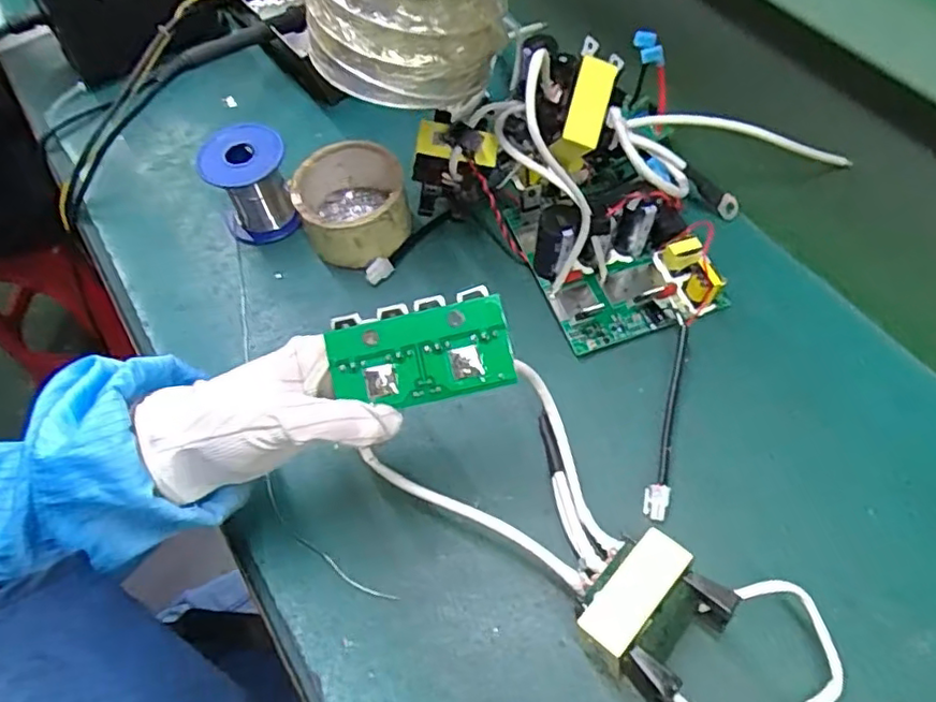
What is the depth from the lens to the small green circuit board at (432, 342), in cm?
33.3
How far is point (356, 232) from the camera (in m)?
0.487
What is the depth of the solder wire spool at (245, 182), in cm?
52.5
